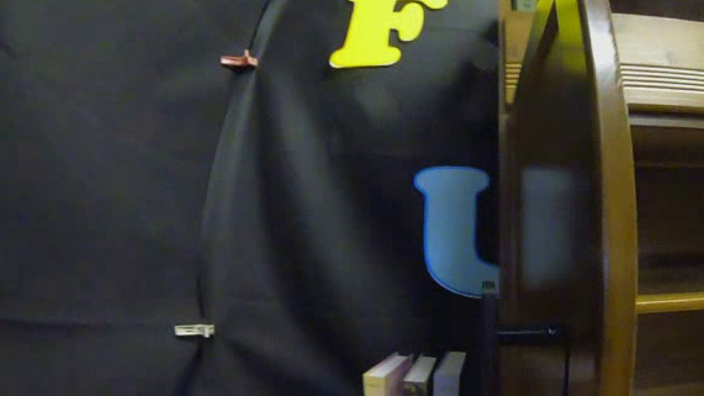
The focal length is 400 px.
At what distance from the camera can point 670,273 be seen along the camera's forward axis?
21.50 inches

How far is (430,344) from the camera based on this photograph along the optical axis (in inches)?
30.76

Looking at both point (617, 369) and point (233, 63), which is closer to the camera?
point (617, 369)

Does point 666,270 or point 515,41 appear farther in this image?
point 666,270

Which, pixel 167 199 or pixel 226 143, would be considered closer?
pixel 167 199

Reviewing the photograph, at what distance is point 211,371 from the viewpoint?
0.805 meters

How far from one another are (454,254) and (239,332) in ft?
1.788

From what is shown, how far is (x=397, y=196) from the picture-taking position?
0.863 meters

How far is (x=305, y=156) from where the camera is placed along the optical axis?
0.928 meters

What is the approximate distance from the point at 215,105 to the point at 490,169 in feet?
2.243

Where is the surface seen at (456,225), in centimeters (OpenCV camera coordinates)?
(22.7, 6.7, 83.5)

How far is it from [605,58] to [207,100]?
3.050 ft

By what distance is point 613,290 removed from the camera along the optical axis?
9.6 cm

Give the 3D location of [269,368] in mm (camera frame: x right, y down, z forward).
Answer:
(-223, 436, 844)

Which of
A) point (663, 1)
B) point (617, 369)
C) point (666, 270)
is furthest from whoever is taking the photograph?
point (663, 1)

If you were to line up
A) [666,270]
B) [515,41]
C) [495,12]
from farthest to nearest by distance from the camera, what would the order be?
[495,12], [666,270], [515,41]

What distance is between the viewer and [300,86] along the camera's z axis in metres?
0.979

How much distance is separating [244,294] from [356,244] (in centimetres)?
30.1

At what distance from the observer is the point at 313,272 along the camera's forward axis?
0.873 m

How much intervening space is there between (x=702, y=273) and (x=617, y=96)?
2.339 ft

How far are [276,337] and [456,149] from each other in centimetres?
63.5

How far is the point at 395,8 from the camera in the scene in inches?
38.78

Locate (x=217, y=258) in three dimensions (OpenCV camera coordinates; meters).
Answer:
(-0.322, 0.149, 0.879)
